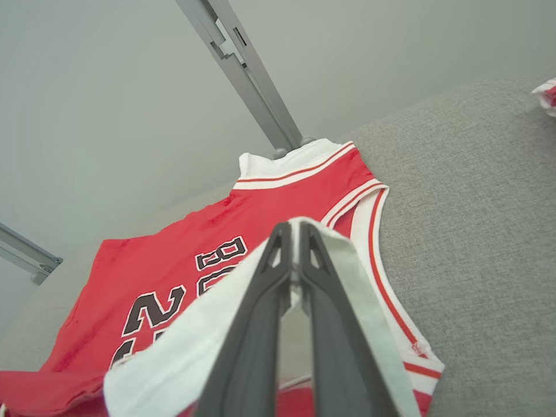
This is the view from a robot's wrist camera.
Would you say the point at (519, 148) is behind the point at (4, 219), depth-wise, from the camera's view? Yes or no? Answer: No.
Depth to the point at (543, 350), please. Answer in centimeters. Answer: About 12.8 centimetres from the camera.
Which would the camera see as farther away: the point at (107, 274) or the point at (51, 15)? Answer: The more distant is the point at (51, 15).
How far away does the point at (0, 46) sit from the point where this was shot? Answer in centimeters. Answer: Roughly 56.2 centimetres from the viewpoint.
